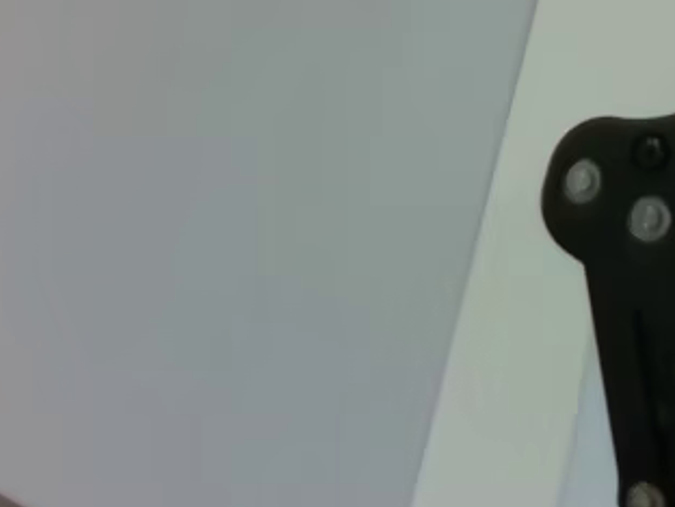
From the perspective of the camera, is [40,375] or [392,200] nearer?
[40,375]

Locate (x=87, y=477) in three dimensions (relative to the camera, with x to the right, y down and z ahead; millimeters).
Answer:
(-78, 70, 415)

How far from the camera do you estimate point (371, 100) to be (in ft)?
1.839

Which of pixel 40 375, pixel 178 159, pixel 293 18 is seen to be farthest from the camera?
pixel 293 18

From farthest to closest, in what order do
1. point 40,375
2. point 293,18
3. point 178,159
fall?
point 293,18 → point 178,159 → point 40,375

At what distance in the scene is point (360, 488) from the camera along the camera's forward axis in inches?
18.79

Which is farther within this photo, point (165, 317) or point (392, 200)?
point (392, 200)

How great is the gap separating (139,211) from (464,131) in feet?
0.595

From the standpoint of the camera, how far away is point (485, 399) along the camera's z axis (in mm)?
483

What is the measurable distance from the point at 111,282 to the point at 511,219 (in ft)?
0.592

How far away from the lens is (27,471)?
404 millimetres

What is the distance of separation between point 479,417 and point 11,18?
21.8 centimetres

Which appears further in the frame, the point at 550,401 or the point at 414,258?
the point at 414,258

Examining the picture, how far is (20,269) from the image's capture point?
42.8 cm

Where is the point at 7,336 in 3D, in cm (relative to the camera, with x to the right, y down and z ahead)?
(-10.3, 2.6, 41.6)

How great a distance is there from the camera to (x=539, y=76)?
60.3 centimetres

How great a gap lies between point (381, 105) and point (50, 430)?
0.719 ft

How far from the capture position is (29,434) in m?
0.409

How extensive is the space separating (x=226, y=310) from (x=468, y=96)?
0.615ft

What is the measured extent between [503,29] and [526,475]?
27.3cm

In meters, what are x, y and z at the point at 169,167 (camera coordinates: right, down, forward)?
(-0.061, -0.031, 0.481)

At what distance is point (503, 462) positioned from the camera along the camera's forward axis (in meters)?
0.451

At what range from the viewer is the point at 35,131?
0.452 meters
